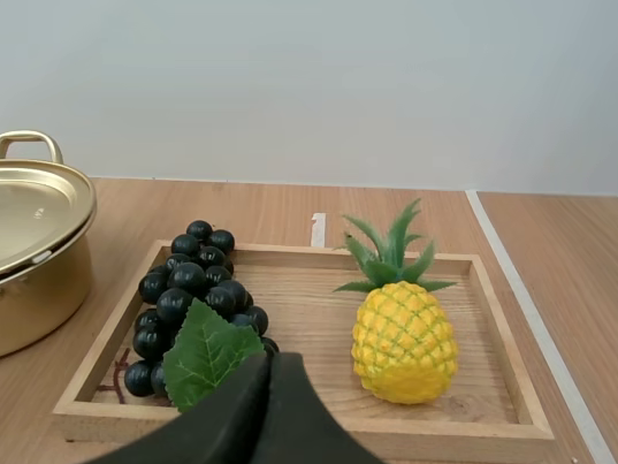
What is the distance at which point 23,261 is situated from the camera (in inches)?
10.19

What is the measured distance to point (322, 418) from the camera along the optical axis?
79 millimetres

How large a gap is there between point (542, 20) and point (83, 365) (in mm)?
448

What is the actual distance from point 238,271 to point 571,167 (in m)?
0.369

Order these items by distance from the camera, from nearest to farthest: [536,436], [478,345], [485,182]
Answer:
[536,436] < [478,345] < [485,182]

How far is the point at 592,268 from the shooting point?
1.231ft

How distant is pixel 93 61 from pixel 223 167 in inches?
6.16

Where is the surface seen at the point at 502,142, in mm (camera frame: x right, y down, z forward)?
(200, -93, 457)

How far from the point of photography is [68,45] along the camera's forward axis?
0.431 metres

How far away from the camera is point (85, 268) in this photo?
0.326 meters

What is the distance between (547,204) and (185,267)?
0.386 m

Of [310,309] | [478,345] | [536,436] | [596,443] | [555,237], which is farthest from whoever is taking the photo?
[555,237]

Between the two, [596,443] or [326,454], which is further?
[596,443]

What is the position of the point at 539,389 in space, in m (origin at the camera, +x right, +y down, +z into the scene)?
(0.147, 0.101, 0.273)

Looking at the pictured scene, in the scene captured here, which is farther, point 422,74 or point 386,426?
point 422,74

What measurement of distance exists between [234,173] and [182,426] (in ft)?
1.445

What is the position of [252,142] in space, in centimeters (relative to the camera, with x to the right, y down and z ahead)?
(-5.9, -9.4, 47.5)

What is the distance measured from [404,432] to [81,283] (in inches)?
9.61

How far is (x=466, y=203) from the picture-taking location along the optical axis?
467mm

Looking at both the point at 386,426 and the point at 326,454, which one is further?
the point at 386,426

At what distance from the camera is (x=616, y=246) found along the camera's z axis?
0.401 metres

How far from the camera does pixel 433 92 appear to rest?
434mm

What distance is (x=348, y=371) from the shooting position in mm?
275
